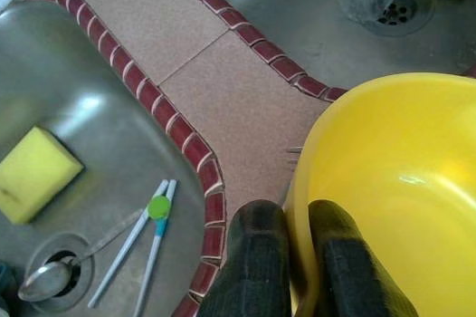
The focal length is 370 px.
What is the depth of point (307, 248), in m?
0.079
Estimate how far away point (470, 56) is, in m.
0.372
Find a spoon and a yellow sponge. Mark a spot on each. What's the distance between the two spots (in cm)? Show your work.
Spoon: at (49, 278), depth: about 39.0 cm
Yellow sponge: at (29, 172), depth: about 40.2 cm
Gap in the image plane: about 11.8 cm
Depth gap = 40.2 - 39.0 = 1.2 cm
Distance = sqrt(gap in the image plane^2 + depth gap^2) = sqrt(11.8^2 + 1.2^2) = 11.9 cm
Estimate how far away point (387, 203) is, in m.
0.153
